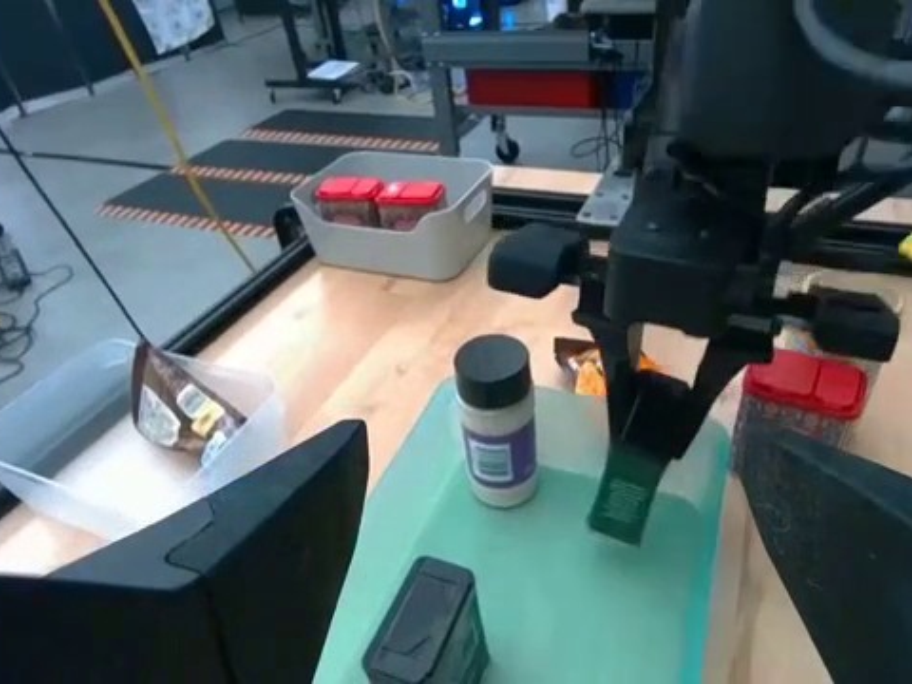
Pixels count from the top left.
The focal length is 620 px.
Horizontal and vertical move so the jaws point at the dark block located at <627, 498>?

6.0 cm right, 13.1 cm down

how far ahead of the gripper tips is the dark block located at <627, 498> along its axis

18.3 cm

